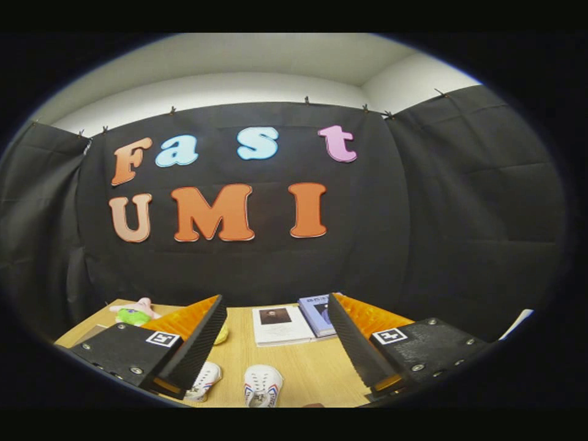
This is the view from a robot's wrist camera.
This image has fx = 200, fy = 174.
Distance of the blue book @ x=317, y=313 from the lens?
Around 65.0 centimetres.
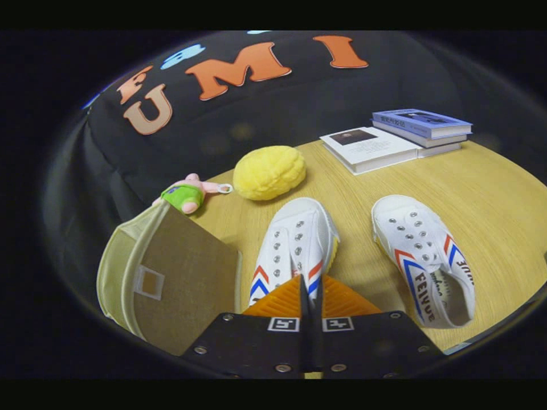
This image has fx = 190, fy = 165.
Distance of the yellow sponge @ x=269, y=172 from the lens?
Around 33.7 centimetres.
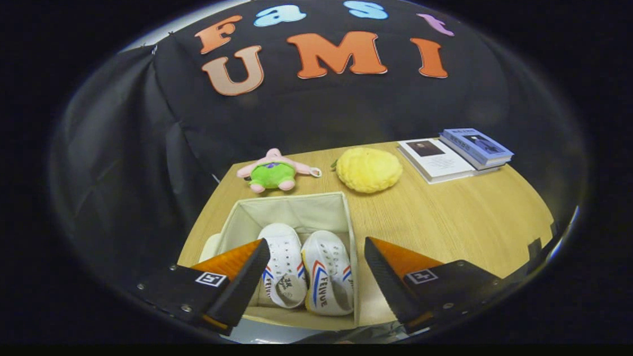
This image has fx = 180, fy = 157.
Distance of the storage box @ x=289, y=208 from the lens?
Around 31.4 centimetres.
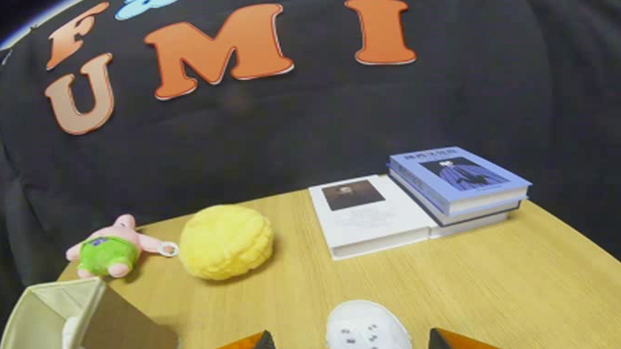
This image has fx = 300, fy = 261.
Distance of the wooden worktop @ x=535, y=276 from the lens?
Around 32.1 centimetres.
